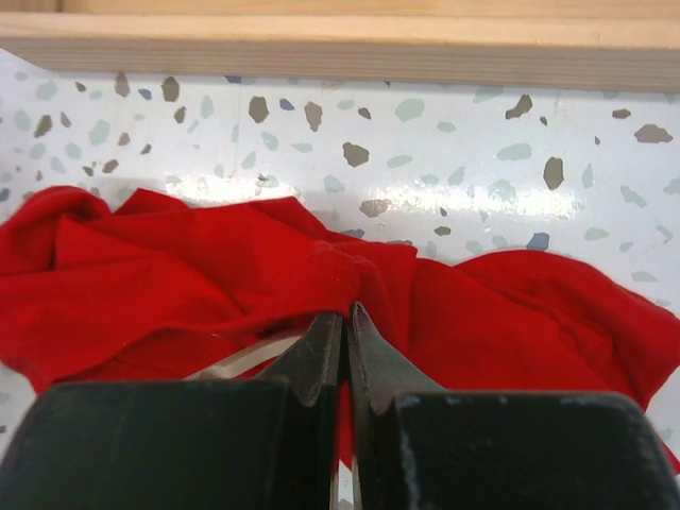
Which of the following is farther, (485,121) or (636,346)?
(485,121)

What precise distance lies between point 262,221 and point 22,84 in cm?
24.9

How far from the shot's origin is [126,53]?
276 mm

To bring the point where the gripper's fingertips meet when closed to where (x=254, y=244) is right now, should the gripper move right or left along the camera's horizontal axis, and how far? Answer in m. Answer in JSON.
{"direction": "left", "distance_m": 0.054}

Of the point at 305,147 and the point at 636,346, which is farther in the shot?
the point at 305,147

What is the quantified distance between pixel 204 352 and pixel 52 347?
8.5 centimetres

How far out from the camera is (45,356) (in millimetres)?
228

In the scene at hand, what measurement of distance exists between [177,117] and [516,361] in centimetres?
28.1

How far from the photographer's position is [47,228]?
247 millimetres

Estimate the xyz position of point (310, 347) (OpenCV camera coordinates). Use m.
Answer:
(-0.009, 0.020, 0.098)

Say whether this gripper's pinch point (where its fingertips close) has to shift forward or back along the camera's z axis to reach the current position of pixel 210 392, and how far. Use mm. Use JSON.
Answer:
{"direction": "back", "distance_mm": 116}

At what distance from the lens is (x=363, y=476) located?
6.4 cm

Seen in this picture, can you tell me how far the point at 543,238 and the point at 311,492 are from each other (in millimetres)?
247

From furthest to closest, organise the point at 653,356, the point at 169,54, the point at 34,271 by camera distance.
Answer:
the point at 169,54
the point at 34,271
the point at 653,356

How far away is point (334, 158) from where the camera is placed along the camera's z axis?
28.7 cm

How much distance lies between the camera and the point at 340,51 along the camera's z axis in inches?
9.66

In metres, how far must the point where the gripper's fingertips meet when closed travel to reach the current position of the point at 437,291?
0.11

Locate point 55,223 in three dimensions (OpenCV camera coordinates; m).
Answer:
(-0.176, -0.023, 0.248)

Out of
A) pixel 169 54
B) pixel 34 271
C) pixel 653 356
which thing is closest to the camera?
pixel 653 356

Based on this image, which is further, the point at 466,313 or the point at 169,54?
the point at 169,54

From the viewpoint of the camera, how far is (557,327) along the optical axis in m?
0.23

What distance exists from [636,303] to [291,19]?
0.25 metres

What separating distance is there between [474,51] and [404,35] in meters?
0.04

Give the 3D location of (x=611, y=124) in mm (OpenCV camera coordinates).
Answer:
(164, -85, 258)

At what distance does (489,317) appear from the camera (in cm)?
23.2

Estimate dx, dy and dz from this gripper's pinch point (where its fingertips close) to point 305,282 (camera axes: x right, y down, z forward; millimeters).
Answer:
(-14, -10, 3)

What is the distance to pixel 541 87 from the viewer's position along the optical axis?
0.26 metres
